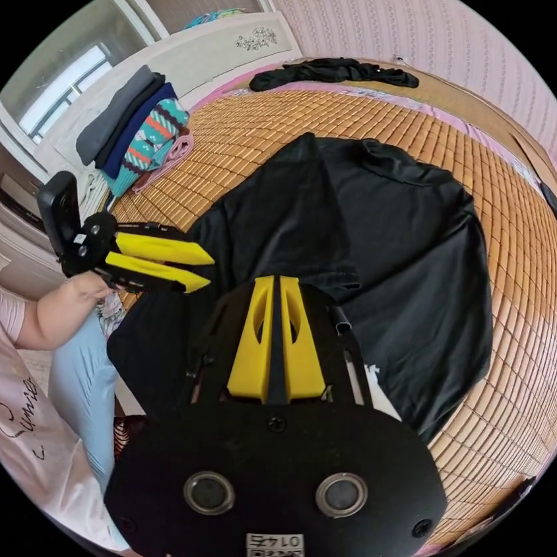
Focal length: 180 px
(1) Depth reading at pixel <361, 248>? Roughly is fine. Say it as you would aloud.
Solution: Nine inches.
(2) Depth reading at pixel <327, 185>? Roughly is fine. Say it as you would aloud.
Solution: Eleven inches.
(3) Depth reading at pixel <198, 212>? Roughly is fine. Say it as you would aloud.
Solution: Fourteen inches.
(4) Depth reading at pixel <394, 143>? Roughly is fine. Say it as you would aloud.
Solution: Eleven inches.
